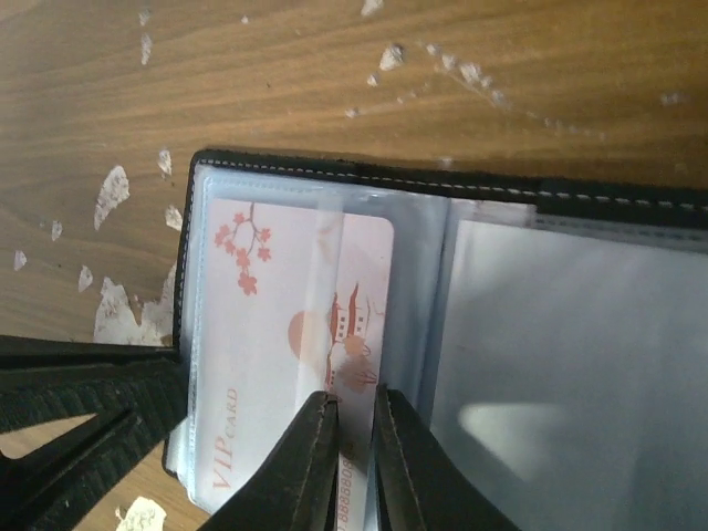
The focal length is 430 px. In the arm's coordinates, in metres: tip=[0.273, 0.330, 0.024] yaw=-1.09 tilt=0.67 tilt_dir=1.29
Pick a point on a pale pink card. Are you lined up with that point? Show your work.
Pale pink card: at (295, 277)
Spot straight below the gripper: (358, 416)
Error right in the image ≈ -0.013 m
Error up in the image ≈ 0.031 m
Image right, in the arm's axes = (cos(yaw), sin(yaw)) = (cos(-1.09), sin(-1.09)) = (0.462, -0.887)
Image up, in the arm's axes = (-sin(yaw), cos(yaw)) = (0.887, 0.462)
Move = error right · image right + error up · image up = -0.013 · (0.462, -0.887) + 0.031 · (0.887, 0.462) = (0.021, 0.026) m
Goal = tip + move = (0.273, 0.330) + (0.021, 0.026) = (0.294, 0.356) m
Distance to move = √(0.021² + 0.026²) = 0.033 m
Lined up (within 0.02 m)? 0.033 ≥ 0.02, so no
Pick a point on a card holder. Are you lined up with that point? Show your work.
Card holder: at (571, 253)
Spot straight below the gripper: (358, 416)
Error right in the image ≈ 0.042 m
Error up in the image ≈ 0.035 m
Image right, in the arm's axes = (cos(yaw), sin(yaw)) = (cos(-1.09), sin(-1.09)) = (0.462, -0.887)
Image up, in the arm's axes = (-sin(yaw), cos(yaw)) = (0.887, 0.462)
Move = error right · image right + error up · image up = 0.042 · (0.462, -0.887) + 0.035 · (0.887, 0.462) = (0.050, -0.021) m
Goal = tip + move = (0.273, 0.330) + (0.050, -0.021) = (0.323, 0.309) m
Distance to move = √(0.050² + (-0.021)²) = 0.054 m
Lined up (within 0.02 m)? 0.054 ≥ 0.02, so no
